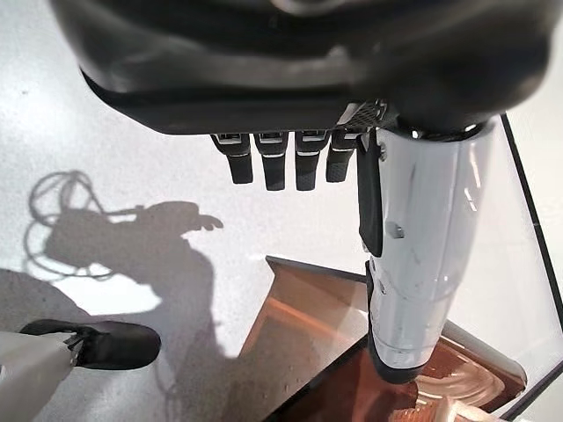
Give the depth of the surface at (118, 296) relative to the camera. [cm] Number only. 45.5
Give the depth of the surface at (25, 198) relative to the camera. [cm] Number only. 43.5
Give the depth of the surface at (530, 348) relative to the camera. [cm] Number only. 110.7
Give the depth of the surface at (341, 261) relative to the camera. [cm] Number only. 70.7
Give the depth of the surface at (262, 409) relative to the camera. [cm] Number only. 52.3
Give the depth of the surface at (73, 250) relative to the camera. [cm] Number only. 44.4
